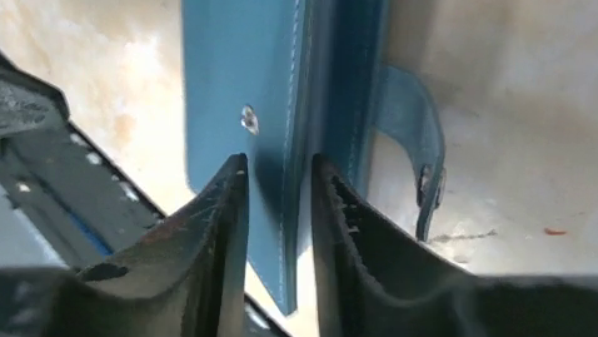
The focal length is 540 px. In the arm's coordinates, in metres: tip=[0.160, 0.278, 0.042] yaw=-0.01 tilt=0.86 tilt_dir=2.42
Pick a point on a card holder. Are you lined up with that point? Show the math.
Card holder: at (293, 90)
Going straight down, the gripper lands at: (281, 163)
Error right in the image: about 0.017 m
Error up in the image: about 0.029 m
Image right, in the arm's axes = (cos(yaw), sin(yaw)) = (cos(-0.01), sin(-0.01)) = (1.000, -0.010)
Image up, in the arm's axes = (-sin(yaw), cos(yaw)) = (0.010, 1.000)
Move = error right * image right + error up * image up = 0.017 * (1.000, -0.010) + 0.029 * (0.010, 1.000) = (0.017, 0.029) m
Goal = tip + move = (0.160, 0.278) + (0.017, 0.029) = (0.177, 0.307) m
Distance to move = sqrt(0.017^2 + 0.029^2) = 0.034 m
Lined up (within 0.02 m)? 0.034 >= 0.02, so no
